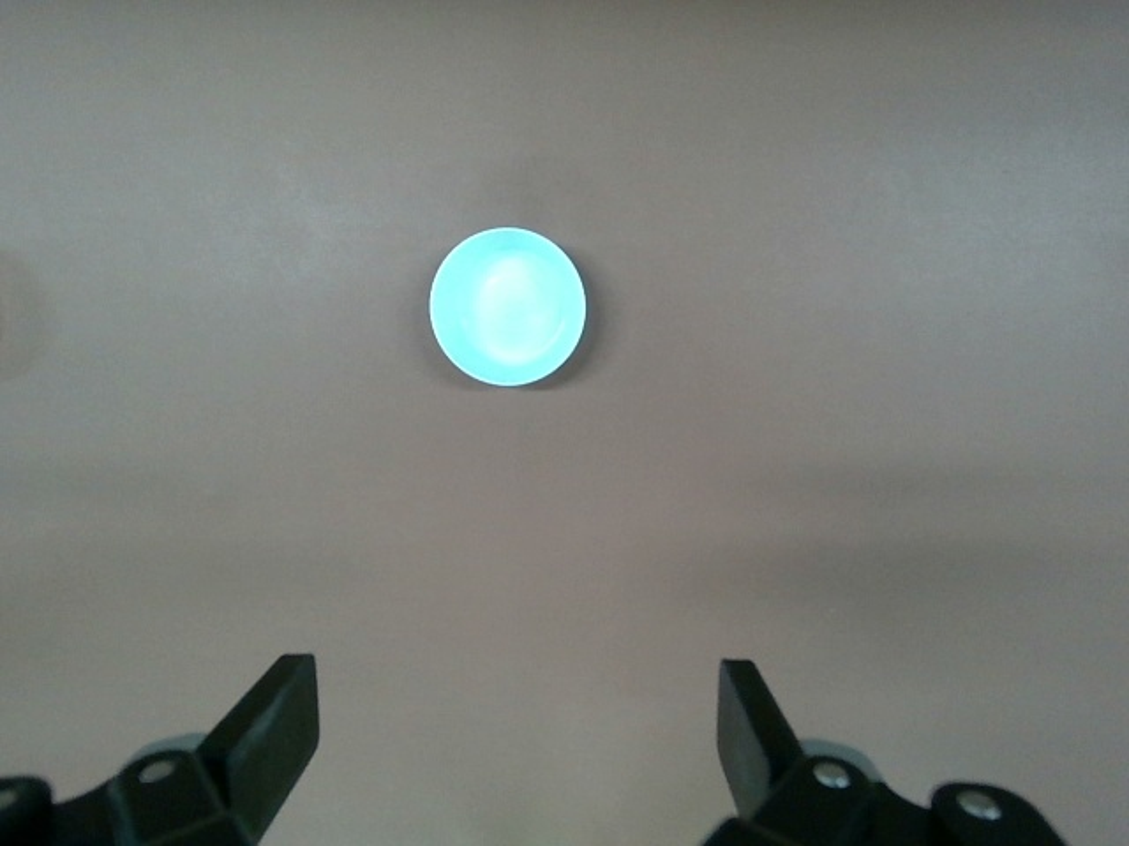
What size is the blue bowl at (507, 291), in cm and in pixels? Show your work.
Real size ≈ 12.2 cm
Edge pixels: (508, 228), (508, 385)
Size in the image = 385 − 228 = 157 px
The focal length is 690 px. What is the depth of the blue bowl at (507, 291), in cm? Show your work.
Distance from the camera = focal length × real size / size in the image = 690 × 12.2 / 157 = 53.6 cm
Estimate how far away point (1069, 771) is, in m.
0.617
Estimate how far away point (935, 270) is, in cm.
54.7
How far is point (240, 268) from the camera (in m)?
0.566
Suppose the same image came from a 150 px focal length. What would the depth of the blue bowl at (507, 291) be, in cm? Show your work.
Distance from the camera = focal length × real size / size in the image = 150 × 12.2 / 157 = 11.7 cm
